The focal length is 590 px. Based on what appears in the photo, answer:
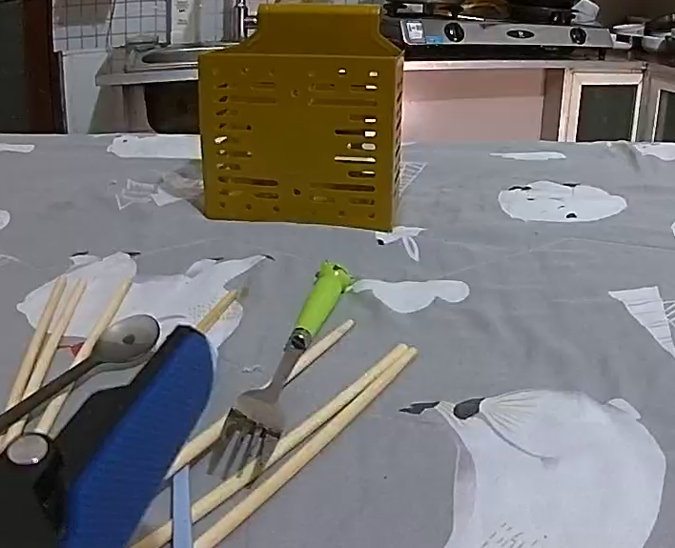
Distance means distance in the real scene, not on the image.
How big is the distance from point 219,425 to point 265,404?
2.3 centimetres

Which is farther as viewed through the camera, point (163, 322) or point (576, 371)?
point (163, 322)

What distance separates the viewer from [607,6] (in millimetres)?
1963

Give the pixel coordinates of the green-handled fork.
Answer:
[288, 363]

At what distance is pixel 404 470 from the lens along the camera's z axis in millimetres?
229

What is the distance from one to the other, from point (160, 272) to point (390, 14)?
1289 mm

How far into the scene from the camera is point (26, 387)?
0.263m

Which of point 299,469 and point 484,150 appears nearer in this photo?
point 299,469

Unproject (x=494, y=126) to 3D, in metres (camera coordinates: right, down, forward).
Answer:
(0.424, -0.398, 1.519)

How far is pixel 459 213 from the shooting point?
18.26 inches

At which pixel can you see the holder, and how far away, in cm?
[302,125], 42.0 cm

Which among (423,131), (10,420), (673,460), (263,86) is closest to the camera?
(673,460)

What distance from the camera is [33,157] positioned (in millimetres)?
594

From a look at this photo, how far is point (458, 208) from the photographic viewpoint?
1.551ft

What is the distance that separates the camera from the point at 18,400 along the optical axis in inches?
9.93

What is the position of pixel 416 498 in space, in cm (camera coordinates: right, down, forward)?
(2.7, 8.8, 21.5)

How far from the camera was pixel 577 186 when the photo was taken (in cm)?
50.7

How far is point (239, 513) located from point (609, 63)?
1.667 meters

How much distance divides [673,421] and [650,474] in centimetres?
3.8
